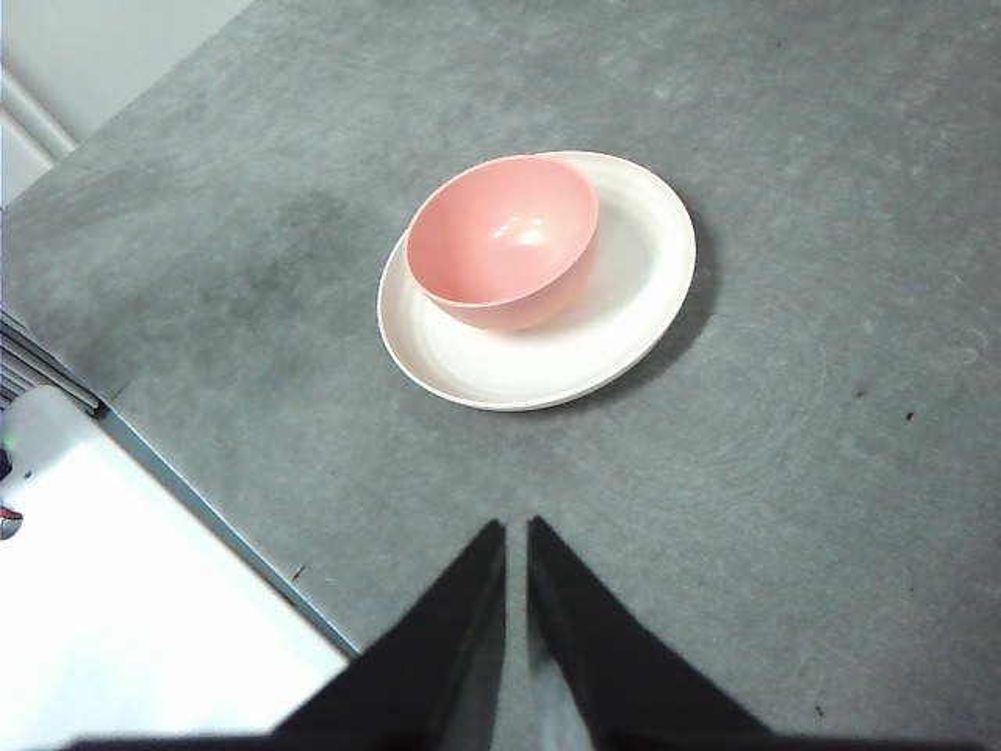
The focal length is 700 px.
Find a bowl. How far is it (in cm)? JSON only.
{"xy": [502, 241], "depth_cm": 46.1}
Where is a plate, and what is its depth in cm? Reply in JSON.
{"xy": [543, 366], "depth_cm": 41.0}
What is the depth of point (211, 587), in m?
0.396
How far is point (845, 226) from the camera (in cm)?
41.4
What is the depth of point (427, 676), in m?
0.075
